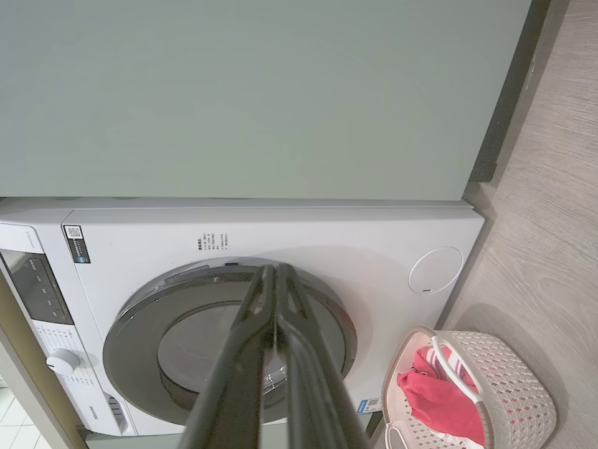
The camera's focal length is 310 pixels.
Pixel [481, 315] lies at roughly 62.8 cm from the camera.
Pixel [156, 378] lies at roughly 59.1 cm from the camera.
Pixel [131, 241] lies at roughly 46.3 cm from the camera.
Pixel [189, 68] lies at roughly 39.2 cm from the camera.
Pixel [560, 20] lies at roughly 49.5 cm from the camera.
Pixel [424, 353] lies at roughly 60.7 cm from the camera.
